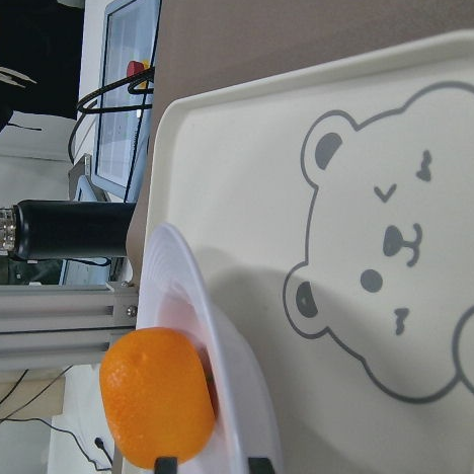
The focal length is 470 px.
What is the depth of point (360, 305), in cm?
19.2
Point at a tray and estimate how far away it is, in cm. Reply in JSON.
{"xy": [271, 190], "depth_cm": 24.7}
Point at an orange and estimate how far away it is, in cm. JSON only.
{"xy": [155, 396], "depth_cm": 20.4}
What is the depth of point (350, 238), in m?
0.197
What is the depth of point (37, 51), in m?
1.326
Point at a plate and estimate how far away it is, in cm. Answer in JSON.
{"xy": [226, 373], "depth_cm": 17.4}
